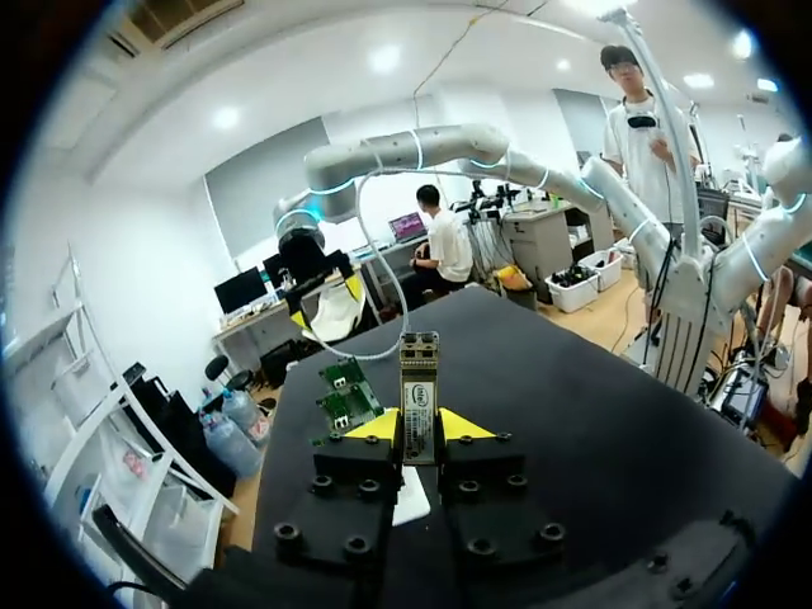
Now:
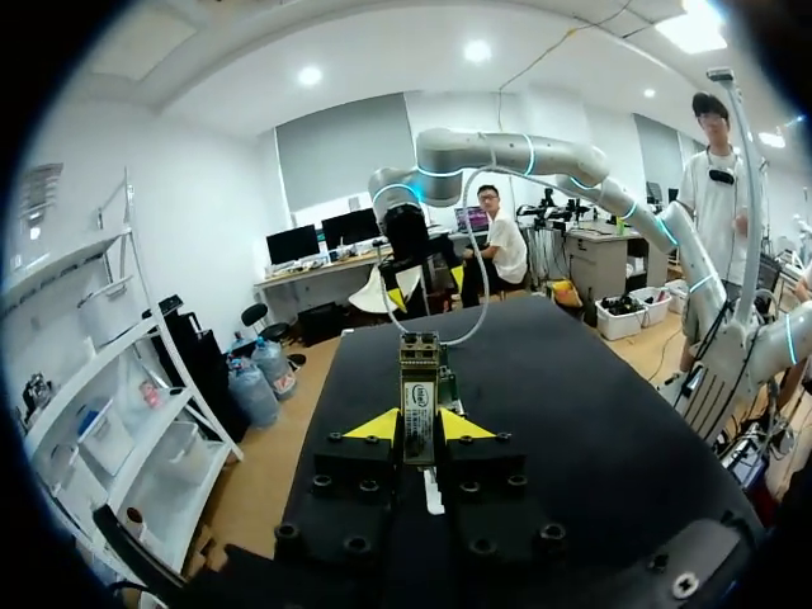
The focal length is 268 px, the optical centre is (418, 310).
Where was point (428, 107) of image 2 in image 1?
[347, 125]
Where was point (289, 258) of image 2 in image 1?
[240, 304]
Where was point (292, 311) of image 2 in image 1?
[254, 357]
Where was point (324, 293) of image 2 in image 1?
[280, 333]
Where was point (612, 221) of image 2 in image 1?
[546, 197]
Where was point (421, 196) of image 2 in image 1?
[320, 216]
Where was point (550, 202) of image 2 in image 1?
[479, 193]
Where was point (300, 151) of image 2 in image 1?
[231, 195]
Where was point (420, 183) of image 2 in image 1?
[316, 204]
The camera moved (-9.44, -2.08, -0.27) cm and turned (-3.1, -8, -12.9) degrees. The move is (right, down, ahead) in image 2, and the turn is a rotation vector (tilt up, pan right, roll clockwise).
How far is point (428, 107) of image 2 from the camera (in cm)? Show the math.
In image 1: (347, 125)
Lens distortion: too large to triangulate
Depth by eye: about 248.0 cm
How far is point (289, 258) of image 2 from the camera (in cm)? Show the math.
In image 1: (240, 304)
Lens distortion: too large to triangulate
Depth by eye: about 283.8 cm
